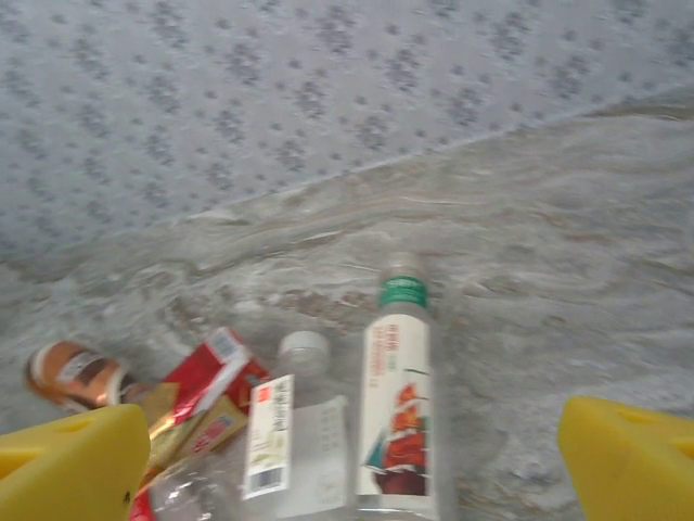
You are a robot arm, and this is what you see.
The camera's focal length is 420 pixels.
What is the depth value of the spot at (59, 97)? Measure in centimeters. Digits only.
53.7
Report the depth value at the spot at (230, 73). Measure in centimeters. Digits only.
49.8
Find the depth of the spot at (677, 60). Measure in centimeters. Digits only.
45.0
What's the distance between the spot at (230, 73) and the spot at (499, 297)? Measure in centimeters. Digits only.
39.4
Where along the depth axis is the spot at (499, 297), counting from the camera? Measure in centimeters. Digits only.
35.2
